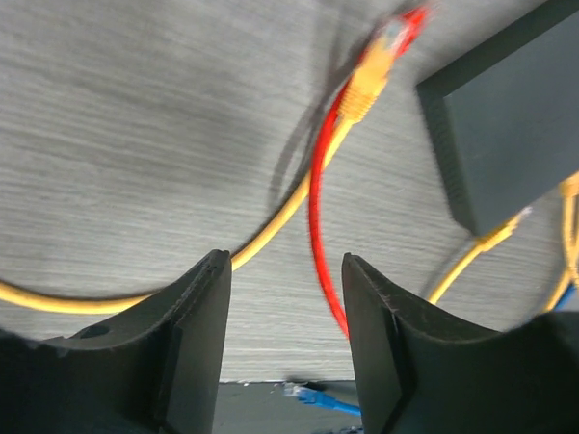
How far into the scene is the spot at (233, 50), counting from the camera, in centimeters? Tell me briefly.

The camera sees the spot at (233, 50) at a depth of 15.6cm.

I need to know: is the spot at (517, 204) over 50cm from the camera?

No.

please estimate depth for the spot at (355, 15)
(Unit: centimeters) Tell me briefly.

The range from the camera to the spot at (355, 15) is 16.5cm.

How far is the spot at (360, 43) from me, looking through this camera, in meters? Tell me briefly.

The spot at (360, 43) is at a depth of 0.172m.

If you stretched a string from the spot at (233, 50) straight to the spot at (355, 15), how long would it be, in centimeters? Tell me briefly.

The straight-line distance between the spot at (233, 50) and the spot at (355, 15) is 5.7cm.

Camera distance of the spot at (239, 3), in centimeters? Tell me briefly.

From the viewpoint of this photo, the spot at (239, 3) is 14.8cm away.

